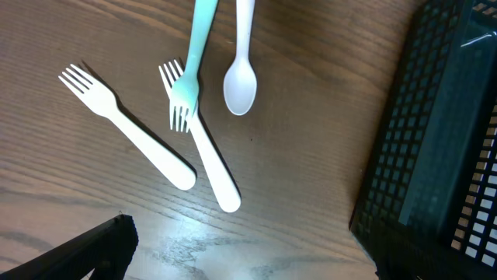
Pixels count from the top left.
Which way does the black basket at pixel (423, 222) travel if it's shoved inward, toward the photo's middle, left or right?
Left.
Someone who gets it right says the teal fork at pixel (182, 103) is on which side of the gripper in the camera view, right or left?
Left.
